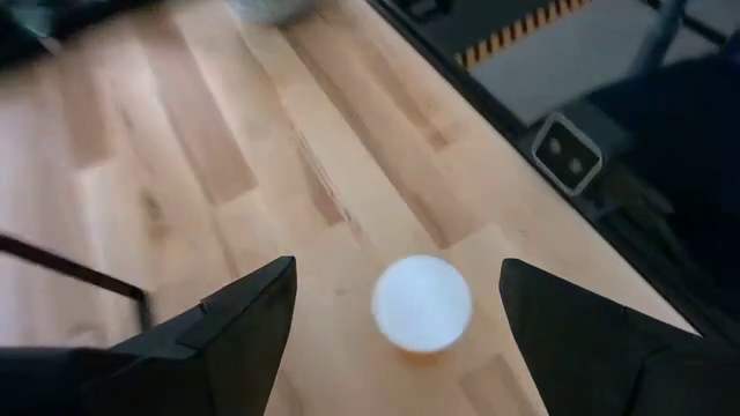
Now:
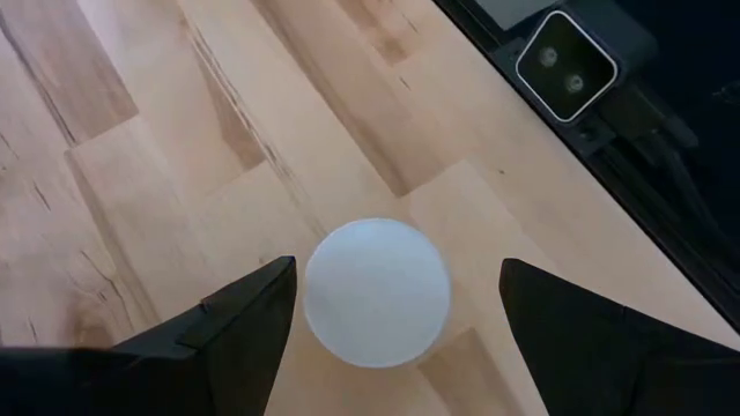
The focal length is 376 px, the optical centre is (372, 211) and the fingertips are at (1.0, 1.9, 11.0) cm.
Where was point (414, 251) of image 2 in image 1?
[447, 279]
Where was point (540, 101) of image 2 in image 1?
[555, 178]
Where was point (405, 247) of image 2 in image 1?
[442, 274]
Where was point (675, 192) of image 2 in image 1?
[671, 250]
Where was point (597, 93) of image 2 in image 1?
[589, 172]
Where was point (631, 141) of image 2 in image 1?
[629, 210]
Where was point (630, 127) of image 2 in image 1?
[624, 198]
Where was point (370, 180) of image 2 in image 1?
[420, 238]
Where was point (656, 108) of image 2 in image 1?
[637, 183]
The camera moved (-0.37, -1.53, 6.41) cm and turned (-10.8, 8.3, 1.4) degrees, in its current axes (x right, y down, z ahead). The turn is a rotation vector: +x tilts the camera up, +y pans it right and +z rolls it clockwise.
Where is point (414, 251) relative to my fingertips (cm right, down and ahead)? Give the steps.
In image 1: (447, 279)
Lens distortion: small
Without the rotation = (447, 279) rotated by (10.8, -8.3, -1.4) degrees = (391, 206)
Disparity in y = 206 - 251 = -45 px
Pixels from centre = 206 - 211 = -5 px
Depth = (focal length · move down - pixels from centre · move ahead) / disparity = (376 · (-1.53) - (-5) · 6.41) / (-45) = (-575.28 - (-32.05)) / (-45) = -543.23 / (-45) = 12.1 cm
Right of the camera = (x - centre x) · depth / focal length = (414 - 372) · 12.1 / 376 = 1.4 cm
Down from the camera = (y - centre y) · depth / focal length = (251 - 211) · 12.1 / 376 = 1.3 cm
From the fingertips = (right, down, depth) - fingertips = (1.4, 1.3, 12.1) - (1.0, 1.9, 11.0) = (0.4, -0.6, 1.1) cm
If I closed now, would that point be between the fingertips? maybe
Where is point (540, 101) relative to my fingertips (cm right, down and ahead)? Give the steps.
In image 1: (555, 178)
Lens distortion: small
Without the rotation = (555, 178) rotated by (10.8, -8.3, -1.4) degrees = (495, 105)
Disparity in x = 495 - 540 = -45 px
Pixels from centre = 495 - 372 = 123 px
Depth = (focal length · move right - pixels from centre · move ahead) / disparity = (376 · (-0.37) - 123 · 6.41) / (-45) = (-139.12 - 788.43) / (-45) = -927.55 / (-45) = 20.6 cm
Right of the camera = (x - centre x) · depth / focal length = (540 - 372) · 20.6 / 376 = 9.2 cm
Down from the camera = (y - centre y) · depth / focal length = (101 - 211) · 20.6 / 376 = -6.0 cm
From the fingertips = (right, down, depth) - fingertips = (9.2, -6.0, 20.6) - (1.0, 1.9, 11.0) = (8.2, -7.9, 9.6) cm
If I closed now, would that point be between the fingertips? no
